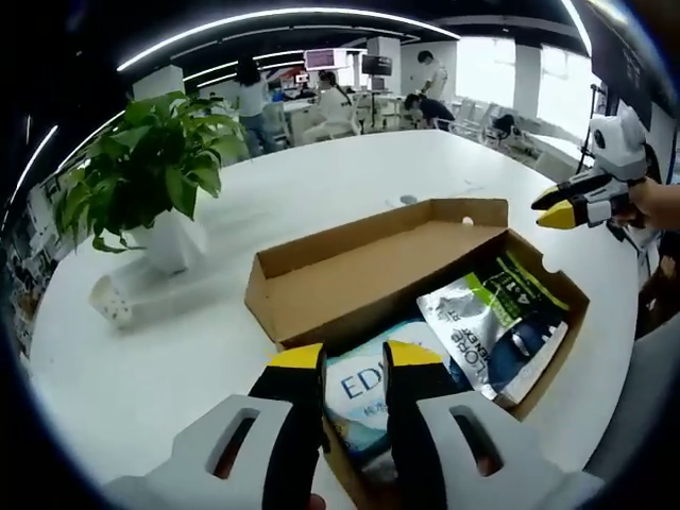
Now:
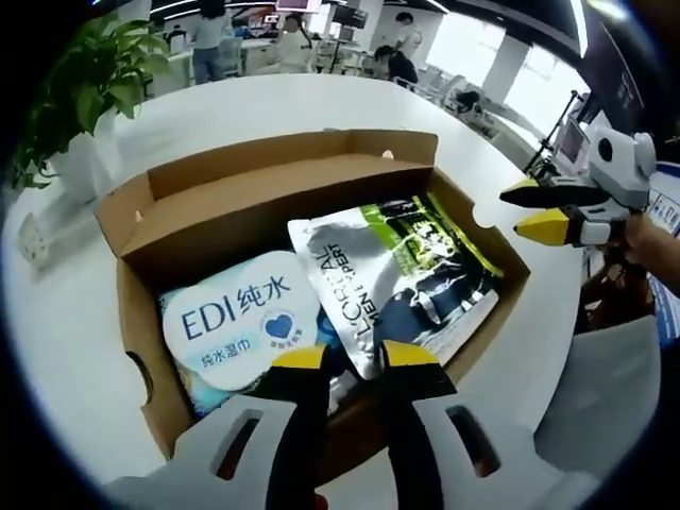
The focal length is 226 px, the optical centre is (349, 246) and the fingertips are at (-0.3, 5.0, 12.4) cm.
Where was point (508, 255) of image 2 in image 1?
[572, 291]
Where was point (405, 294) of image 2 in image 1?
[504, 338]
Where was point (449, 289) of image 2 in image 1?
[533, 328]
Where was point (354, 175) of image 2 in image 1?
[457, 254]
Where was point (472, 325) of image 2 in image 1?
[549, 353]
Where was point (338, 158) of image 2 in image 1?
[425, 229]
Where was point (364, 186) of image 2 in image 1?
[464, 259]
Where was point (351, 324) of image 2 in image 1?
[472, 366]
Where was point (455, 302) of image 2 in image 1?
[537, 337]
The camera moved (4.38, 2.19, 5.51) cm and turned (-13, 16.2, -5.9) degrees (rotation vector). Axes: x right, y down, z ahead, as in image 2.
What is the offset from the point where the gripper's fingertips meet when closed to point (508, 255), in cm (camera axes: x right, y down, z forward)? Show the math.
Match in image 1: (572, 291)
Lens distortion: too large to triangulate
Estimated depth ≈ 17.4 cm
Right of the camera ≈ 15.0 cm
Down from the camera ≈ 0.9 cm
From the fingertips = (right, down, depth) − fingertips = (15.0, 0.9, 17.4) − (-0.3, 5.0, 12.4) = (15.3, -4.1, 5.0) cm
Between the fingers? no
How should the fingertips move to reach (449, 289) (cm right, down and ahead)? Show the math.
Match in image 1: (533, 328)
Lens distortion: too large to triangulate
Estimated depth ≈ 15.9 cm
Right of the camera ≈ 7.7 cm
Down from the camera ≈ 3.3 cm
From the fingertips = (right, down, depth) − fingertips = (7.7, 3.3, 15.9) − (-0.3, 5.0, 12.4) = (8.0, -1.7, 3.5) cm
Between the fingers? no
